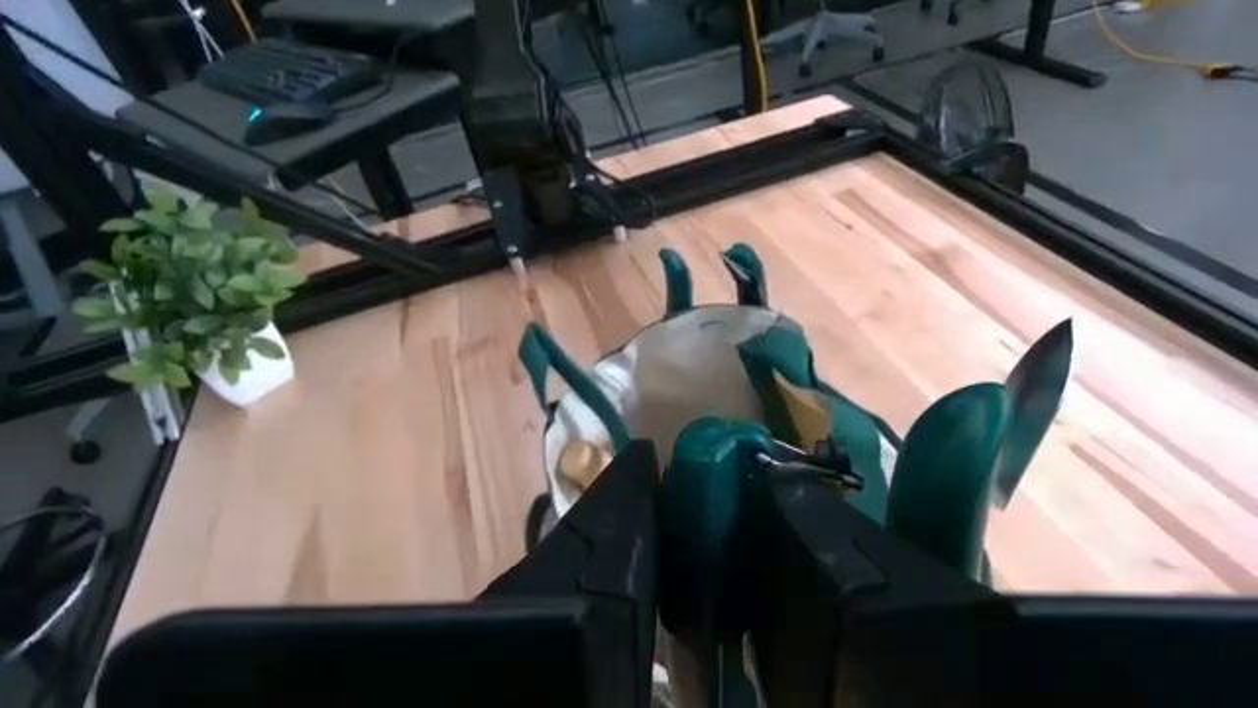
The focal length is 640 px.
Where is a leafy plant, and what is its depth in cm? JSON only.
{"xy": [199, 274], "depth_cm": 45.7}
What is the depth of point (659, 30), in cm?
384.4
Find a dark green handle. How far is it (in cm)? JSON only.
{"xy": [543, 356], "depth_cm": 27.2}
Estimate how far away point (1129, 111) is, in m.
2.397
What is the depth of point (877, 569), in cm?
6.3
